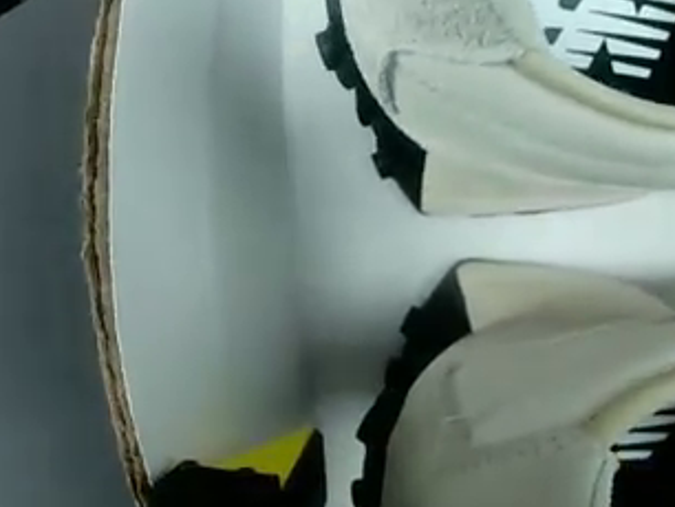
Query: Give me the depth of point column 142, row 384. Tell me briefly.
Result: Estimated at 3.2 inches.
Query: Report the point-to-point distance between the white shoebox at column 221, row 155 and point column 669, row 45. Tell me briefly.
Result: Just about 5.1 inches.
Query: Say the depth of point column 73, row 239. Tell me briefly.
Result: About 7.6 inches from the camera.
